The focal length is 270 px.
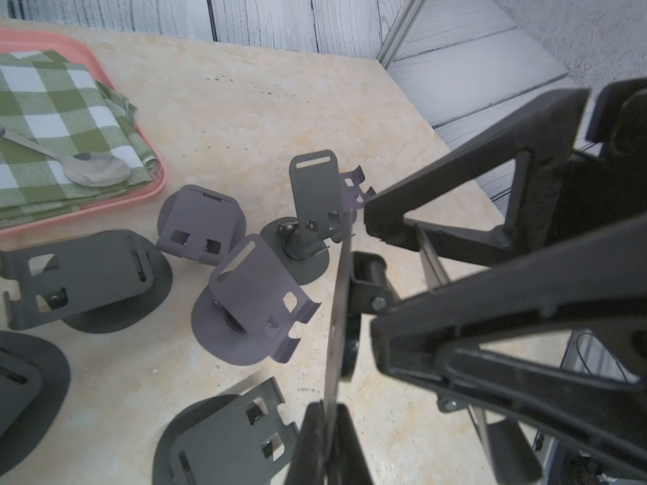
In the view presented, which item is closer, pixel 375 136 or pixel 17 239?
pixel 17 239

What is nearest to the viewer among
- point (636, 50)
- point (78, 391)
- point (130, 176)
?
point (78, 391)

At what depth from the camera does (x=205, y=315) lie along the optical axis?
0.234 meters

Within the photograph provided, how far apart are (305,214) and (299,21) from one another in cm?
47.4

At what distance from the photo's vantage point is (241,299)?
19.2 centimetres

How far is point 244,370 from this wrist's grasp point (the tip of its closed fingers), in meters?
0.157

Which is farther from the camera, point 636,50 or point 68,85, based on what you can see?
point 636,50

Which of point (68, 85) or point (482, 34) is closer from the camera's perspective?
point (68, 85)

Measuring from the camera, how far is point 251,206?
12.46 inches

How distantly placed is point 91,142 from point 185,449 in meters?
0.259

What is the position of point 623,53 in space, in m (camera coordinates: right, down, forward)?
(0.480, -0.284, 0.461)

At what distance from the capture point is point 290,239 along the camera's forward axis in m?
0.308

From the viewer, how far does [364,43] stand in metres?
0.680

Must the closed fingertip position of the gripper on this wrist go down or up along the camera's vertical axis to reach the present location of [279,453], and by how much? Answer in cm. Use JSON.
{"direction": "down", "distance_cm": 9.6}

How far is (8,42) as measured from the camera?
0.908ft

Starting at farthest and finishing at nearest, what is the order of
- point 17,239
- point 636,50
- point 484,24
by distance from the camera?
point 484,24 → point 636,50 → point 17,239

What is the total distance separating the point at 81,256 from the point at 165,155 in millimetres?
139

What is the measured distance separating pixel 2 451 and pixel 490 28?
84.7cm

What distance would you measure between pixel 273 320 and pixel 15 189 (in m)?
0.221

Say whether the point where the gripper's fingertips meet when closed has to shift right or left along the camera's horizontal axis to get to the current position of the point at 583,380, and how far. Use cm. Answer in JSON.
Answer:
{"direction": "right", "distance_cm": 6.7}

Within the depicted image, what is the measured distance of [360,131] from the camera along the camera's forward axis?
0.512 meters

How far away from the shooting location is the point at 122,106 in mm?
291

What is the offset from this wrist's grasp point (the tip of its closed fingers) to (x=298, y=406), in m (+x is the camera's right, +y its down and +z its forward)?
(-0.020, 0.080, 0.139)

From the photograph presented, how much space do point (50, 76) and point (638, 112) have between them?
0.410 meters

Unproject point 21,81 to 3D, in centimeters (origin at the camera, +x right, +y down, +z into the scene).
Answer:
(-27.5, -13.7, 24.9)

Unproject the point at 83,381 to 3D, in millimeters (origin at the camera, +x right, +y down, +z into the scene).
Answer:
(-166, 90, 179)

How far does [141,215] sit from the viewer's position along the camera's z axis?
25.3cm
